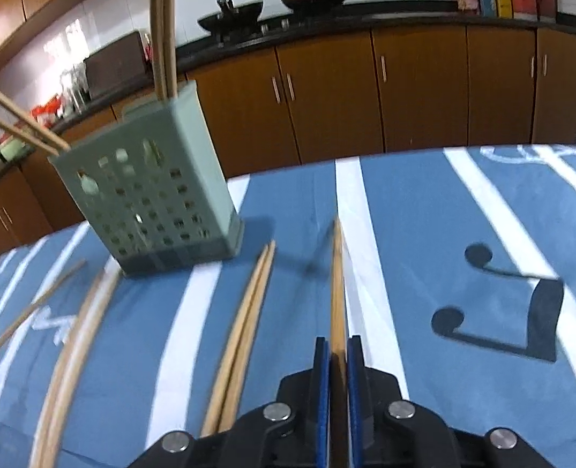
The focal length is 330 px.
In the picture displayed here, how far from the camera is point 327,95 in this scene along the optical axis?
1.268 m

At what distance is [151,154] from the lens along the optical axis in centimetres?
22.1

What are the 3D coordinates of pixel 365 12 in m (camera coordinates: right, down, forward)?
(0.365, -1.227, 1.466)

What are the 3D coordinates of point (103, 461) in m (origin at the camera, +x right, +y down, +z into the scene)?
(-0.130, 0.142, 0.153)

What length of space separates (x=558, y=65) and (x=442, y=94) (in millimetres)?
683

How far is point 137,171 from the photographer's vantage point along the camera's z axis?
23.0 cm

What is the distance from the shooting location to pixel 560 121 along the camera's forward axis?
3.955 ft

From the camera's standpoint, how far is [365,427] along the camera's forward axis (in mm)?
69

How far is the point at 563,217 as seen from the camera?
0.222 m

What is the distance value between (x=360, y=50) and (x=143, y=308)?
4.115 ft

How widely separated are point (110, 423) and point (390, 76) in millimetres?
1394

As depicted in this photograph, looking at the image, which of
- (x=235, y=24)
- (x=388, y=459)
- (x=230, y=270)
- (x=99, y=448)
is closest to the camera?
(x=388, y=459)

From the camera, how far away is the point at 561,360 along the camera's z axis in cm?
13.1

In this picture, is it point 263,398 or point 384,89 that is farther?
point 384,89

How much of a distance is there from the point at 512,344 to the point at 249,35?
60.44 inches

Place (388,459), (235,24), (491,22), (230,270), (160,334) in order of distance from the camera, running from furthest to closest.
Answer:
(235,24) > (491,22) > (230,270) > (160,334) > (388,459)

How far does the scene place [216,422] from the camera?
0.532 ft

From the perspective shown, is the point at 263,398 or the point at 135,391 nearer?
the point at 263,398

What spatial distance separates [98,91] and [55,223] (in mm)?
812

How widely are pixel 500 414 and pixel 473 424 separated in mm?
16

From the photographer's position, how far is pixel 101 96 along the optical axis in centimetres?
158.9

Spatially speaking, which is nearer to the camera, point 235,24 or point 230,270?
point 230,270

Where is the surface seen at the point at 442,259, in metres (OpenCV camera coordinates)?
(0.113, 0.017, 0.222)
